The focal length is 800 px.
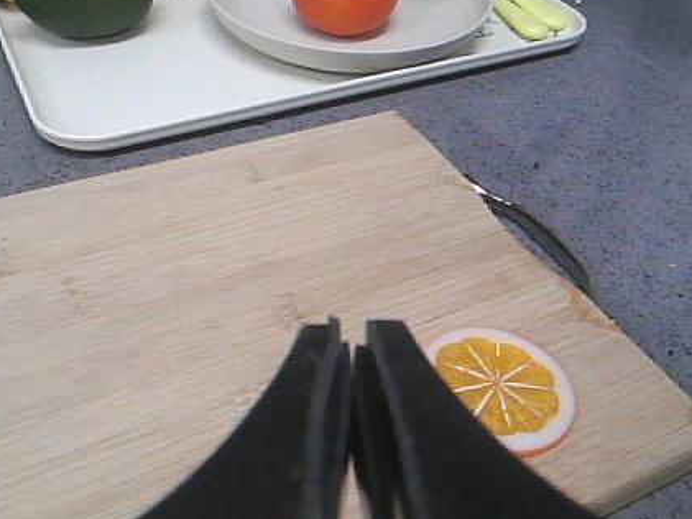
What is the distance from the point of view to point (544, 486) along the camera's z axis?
0.077 metres

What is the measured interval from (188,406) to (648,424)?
0.167m

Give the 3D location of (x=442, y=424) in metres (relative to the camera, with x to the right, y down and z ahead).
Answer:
(0.011, 0.018, 0.090)

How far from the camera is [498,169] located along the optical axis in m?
0.441

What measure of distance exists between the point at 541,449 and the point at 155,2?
16.90 inches

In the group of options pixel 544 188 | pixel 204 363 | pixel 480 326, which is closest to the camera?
pixel 204 363

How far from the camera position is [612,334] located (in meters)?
0.332

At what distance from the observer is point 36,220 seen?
1.197 feet

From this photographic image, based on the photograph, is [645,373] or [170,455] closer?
[170,455]

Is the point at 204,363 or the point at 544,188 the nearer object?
the point at 204,363

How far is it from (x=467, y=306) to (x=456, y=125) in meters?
0.167

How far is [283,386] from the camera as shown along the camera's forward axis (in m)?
0.101

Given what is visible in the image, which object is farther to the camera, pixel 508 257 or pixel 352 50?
pixel 352 50

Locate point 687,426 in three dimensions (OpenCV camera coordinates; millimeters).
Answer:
(124, 60, 301)

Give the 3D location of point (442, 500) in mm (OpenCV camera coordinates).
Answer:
(9, 21, 74)

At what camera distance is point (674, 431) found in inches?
11.76

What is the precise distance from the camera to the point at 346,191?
39.4 centimetres

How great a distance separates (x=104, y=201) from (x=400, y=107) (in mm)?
194

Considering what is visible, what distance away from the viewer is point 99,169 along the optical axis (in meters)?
0.421

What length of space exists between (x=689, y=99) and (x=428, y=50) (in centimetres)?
17.3

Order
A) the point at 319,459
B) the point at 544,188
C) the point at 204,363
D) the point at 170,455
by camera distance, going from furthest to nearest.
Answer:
1. the point at 544,188
2. the point at 204,363
3. the point at 170,455
4. the point at 319,459

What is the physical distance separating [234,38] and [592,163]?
0.249m

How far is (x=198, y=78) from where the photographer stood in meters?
0.493
